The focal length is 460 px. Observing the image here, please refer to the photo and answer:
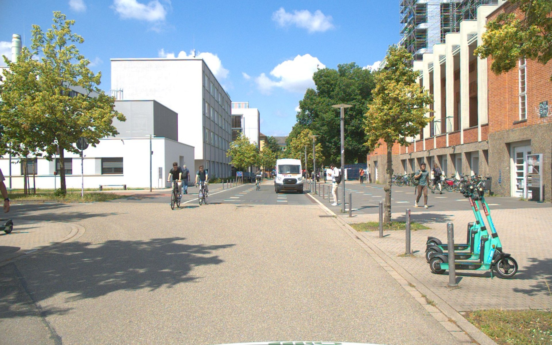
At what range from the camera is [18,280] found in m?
6.42

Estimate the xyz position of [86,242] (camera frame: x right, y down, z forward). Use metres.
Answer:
(-4.03, 1.44, 9.64)

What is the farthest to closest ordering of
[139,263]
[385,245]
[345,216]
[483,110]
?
[483,110]
[345,216]
[385,245]
[139,263]

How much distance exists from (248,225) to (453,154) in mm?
27310

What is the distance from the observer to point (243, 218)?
14.9 metres

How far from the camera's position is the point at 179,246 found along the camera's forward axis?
9.25 meters

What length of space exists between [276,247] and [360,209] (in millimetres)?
9287

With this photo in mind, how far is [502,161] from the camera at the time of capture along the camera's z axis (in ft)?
75.4

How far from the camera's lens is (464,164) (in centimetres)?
3307

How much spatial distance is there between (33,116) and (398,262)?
64.2 ft

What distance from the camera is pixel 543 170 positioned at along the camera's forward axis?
19376 millimetres

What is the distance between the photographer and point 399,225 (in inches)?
491

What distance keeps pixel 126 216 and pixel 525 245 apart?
11.3m

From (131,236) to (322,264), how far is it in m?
5.01

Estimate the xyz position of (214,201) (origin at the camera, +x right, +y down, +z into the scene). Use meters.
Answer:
(-3.18, 1.46, 22.31)

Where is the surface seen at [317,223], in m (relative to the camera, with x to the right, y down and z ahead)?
(1.08, 1.51, 13.56)

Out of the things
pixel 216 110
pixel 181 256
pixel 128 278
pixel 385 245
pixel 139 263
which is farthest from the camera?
pixel 216 110

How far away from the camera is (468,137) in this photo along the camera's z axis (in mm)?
32312

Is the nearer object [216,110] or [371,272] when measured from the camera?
[371,272]

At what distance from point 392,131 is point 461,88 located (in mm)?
23624

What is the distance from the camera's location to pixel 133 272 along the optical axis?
6899mm

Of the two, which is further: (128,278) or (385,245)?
(385,245)
